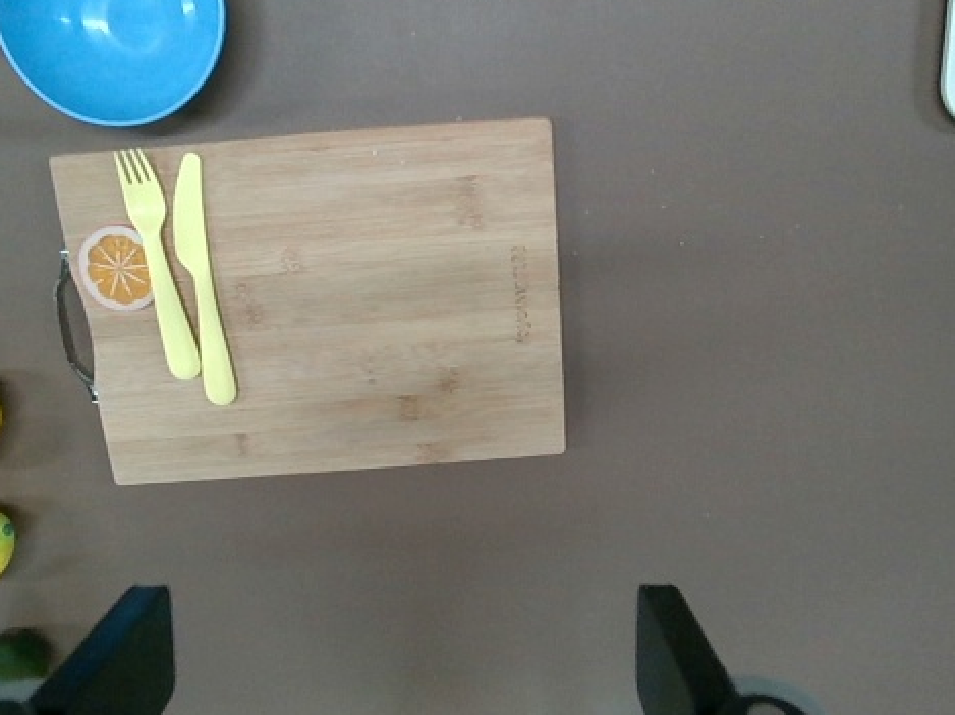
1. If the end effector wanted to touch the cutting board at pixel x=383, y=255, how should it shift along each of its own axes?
left by 1.5 inches, up by 2.5 inches, forward by 14.8 inches
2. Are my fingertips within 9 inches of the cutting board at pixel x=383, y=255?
no
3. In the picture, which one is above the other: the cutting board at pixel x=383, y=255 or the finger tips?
the cutting board at pixel x=383, y=255
